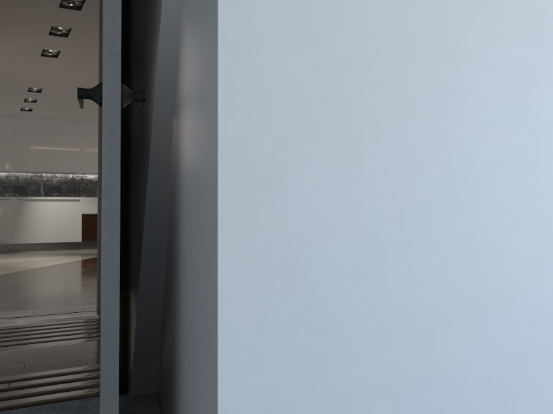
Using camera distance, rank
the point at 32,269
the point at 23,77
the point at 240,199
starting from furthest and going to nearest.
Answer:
the point at 23,77 → the point at 32,269 → the point at 240,199

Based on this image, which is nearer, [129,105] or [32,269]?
[129,105]

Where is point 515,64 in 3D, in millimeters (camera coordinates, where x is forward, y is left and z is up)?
(1084, -445, 267)

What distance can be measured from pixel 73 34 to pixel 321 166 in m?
6.10

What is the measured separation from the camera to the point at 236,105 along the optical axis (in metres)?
0.95

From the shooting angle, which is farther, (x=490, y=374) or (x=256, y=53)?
(x=490, y=374)

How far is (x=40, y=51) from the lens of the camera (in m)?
7.18

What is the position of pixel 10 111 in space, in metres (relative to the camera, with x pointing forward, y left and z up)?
(11.37, 4.63, 1.70)

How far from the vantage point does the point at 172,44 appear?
5.33 feet

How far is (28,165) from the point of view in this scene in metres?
12.2

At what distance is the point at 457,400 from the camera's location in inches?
41.0

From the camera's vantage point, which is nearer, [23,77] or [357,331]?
[357,331]

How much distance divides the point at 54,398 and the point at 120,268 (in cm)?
52

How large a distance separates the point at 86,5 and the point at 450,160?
5178 millimetres

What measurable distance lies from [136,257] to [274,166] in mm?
1306

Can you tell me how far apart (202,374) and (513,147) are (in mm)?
699

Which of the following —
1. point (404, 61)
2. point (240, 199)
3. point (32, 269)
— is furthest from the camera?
point (32, 269)

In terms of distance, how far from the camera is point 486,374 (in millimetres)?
1059

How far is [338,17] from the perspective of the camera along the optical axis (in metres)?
0.99

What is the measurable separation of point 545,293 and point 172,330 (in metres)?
1.05

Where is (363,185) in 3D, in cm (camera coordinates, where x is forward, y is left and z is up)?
(100, -14, 4)

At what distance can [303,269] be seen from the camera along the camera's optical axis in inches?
38.3

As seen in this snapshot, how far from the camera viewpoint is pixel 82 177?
12885 millimetres
